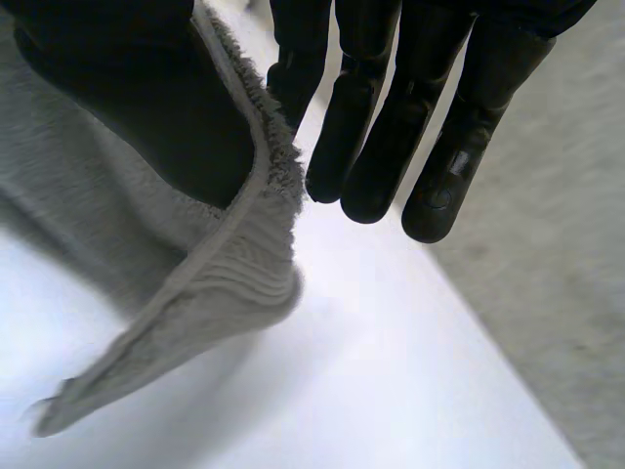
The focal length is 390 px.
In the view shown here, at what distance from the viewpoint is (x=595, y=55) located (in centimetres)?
53.9

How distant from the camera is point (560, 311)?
587mm

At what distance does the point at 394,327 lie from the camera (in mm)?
527

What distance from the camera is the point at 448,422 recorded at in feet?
1.599

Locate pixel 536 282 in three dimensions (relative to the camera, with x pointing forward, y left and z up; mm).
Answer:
(604, -360, -82)

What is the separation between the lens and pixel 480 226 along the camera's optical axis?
2.135ft

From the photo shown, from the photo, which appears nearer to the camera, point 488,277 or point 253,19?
point 488,277

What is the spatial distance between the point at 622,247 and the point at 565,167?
135 millimetres

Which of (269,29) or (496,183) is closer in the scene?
(496,183)

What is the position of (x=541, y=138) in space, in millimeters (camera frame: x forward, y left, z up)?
(586, -357, 143)

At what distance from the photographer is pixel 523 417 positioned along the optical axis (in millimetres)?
572

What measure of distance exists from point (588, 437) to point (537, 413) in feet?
0.235

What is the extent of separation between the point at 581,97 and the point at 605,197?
15.0 cm

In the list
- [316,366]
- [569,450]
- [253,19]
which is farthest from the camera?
[253,19]

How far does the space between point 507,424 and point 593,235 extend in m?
0.299

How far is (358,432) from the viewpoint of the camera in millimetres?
412

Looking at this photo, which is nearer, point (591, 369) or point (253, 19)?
point (591, 369)

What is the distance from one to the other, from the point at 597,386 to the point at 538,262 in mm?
196

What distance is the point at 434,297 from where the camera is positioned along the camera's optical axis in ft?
2.043

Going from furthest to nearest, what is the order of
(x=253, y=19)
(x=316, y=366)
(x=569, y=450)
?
1. (x=253, y=19)
2. (x=569, y=450)
3. (x=316, y=366)

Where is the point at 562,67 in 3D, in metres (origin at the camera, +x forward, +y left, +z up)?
(0.563, -0.374, 0.242)

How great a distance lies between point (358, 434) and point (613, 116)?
54.3cm

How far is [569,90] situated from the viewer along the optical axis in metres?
0.559
